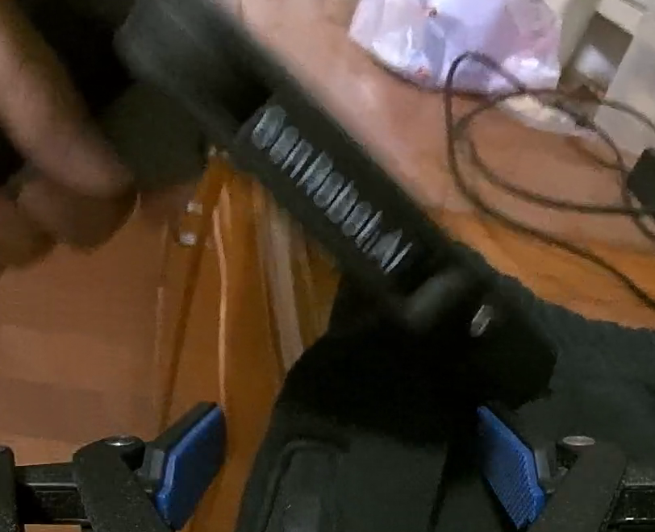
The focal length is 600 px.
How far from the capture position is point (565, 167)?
0.386 meters

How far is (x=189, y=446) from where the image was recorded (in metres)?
0.101

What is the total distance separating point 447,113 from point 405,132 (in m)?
0.041

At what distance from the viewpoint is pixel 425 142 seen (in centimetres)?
35.3

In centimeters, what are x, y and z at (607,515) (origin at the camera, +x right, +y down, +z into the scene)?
(3.7, 3.3, 6.9)

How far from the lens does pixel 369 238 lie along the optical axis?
10.7cm

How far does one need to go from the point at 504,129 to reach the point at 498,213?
4.13 inches

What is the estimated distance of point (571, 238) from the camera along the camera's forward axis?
32.2 cm

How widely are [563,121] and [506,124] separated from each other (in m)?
0.055

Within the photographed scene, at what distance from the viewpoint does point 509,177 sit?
352 mm

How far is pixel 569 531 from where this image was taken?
0.064 m

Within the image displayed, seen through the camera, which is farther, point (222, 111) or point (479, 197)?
point (479, 197)

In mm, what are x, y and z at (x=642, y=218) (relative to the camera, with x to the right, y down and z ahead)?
(208, -33, 360)

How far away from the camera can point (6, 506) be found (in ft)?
0.226

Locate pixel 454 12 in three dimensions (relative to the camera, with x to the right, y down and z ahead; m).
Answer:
(0.082, -0.168, 0.366)

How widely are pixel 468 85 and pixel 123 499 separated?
1.238 feet

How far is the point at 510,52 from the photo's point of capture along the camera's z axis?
39.1cm

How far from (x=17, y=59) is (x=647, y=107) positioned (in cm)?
46.6

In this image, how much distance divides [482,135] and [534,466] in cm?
31.8

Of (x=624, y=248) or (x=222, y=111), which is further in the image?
(x=624, y=248)
